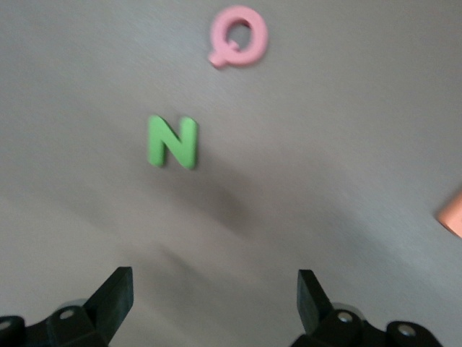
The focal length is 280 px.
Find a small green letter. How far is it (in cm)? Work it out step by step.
Pixel: (161, 135)
Endpoints: (148, 141), (196, 143)
Apparent size = √((196 - 148)² + (143 - 141)²) = 48 px
True size ≈ 3.2 cm
Distance = focal length × true size / apparent size = 280 × 3.2 / 48 = 18.7 cm
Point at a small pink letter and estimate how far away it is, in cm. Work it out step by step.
Pixel: (227, 53)
Endpoints: (211, 36), (267, 36)
Apparent size = 267 - 211 = 56 px
True size ≈ 3.5 cm
Distance = focal length × true size / apparent size = 280 × 3.5 / 56 = 17.5 cm
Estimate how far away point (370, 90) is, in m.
0.180
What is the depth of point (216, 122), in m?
0.185
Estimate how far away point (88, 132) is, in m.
0.188
